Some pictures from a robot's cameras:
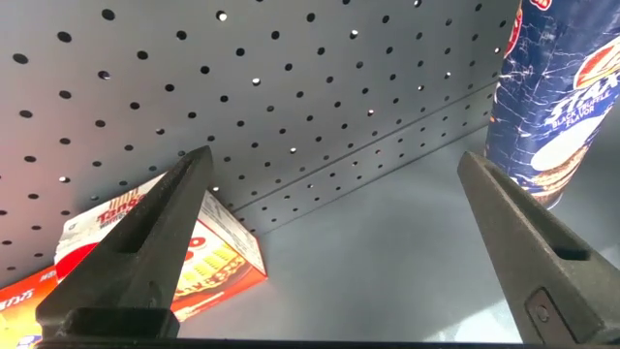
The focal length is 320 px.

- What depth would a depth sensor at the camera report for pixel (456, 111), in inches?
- 12.1 inches.
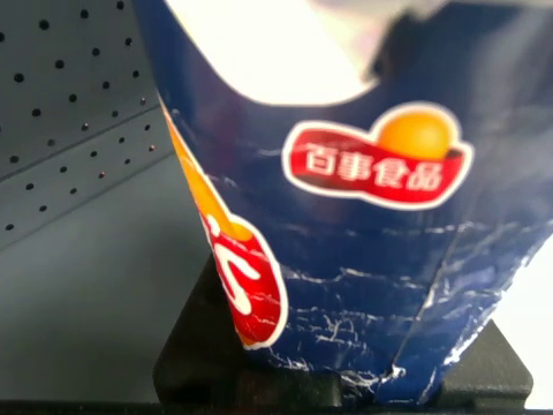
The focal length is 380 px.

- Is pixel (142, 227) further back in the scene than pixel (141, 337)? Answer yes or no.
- Yes.
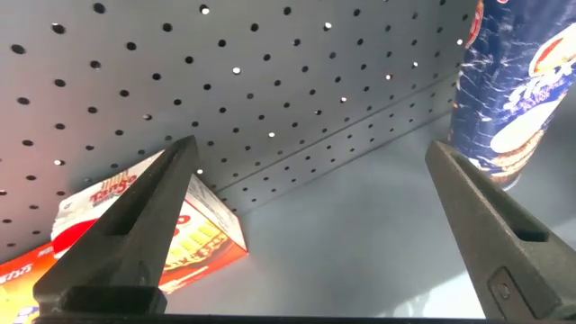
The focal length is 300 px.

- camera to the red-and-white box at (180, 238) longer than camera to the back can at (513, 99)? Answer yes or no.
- Yes.
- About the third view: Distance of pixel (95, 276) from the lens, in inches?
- 2.7 inches.
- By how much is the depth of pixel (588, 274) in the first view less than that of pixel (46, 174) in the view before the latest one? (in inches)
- 7.8 inches.
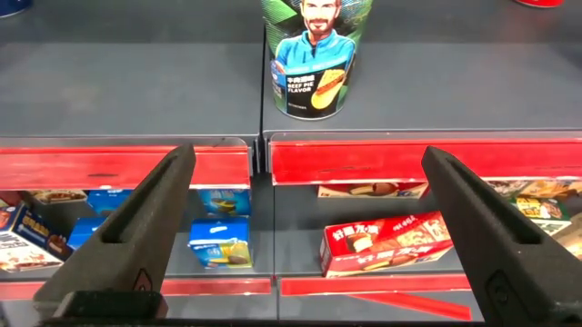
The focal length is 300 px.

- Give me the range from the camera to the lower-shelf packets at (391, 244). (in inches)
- 19.9 inches.
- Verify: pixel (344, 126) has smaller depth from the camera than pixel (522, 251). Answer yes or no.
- No.
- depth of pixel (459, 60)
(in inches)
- 12.0 inches.
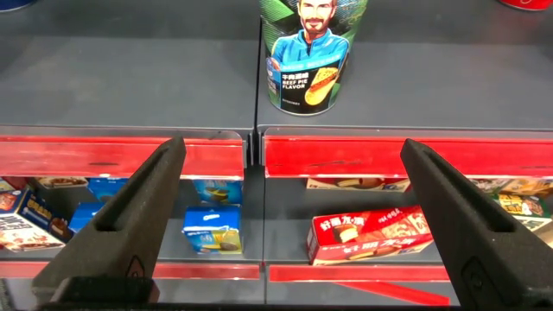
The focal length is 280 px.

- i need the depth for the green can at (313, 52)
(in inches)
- 8.1 inches.
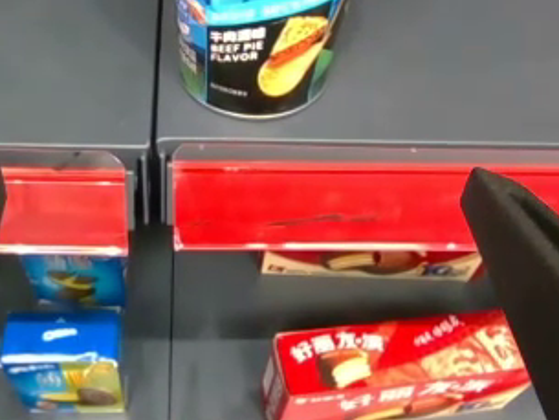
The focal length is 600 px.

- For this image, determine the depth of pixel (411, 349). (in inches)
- 21.0 inches.
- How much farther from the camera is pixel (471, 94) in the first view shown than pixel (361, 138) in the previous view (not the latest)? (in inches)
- 2.2 inches.
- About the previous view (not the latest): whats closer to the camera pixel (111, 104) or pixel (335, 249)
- Pixel (111, 104).
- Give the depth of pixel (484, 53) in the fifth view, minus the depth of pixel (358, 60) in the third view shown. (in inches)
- 2.2 inches.
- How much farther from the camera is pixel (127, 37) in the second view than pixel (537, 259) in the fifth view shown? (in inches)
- 7.7 inches.
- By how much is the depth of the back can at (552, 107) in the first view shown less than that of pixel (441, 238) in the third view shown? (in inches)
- 3.5 inches.
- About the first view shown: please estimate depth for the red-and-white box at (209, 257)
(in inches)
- 9.7 inches.
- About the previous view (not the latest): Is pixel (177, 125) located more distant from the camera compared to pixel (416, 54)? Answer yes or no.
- No.
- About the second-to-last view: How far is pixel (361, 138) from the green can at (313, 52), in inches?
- 3.4 inches.
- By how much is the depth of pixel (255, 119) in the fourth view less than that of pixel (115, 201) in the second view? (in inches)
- 2.4 inches.
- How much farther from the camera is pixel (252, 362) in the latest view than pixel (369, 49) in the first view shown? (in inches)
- 14.6 inches.
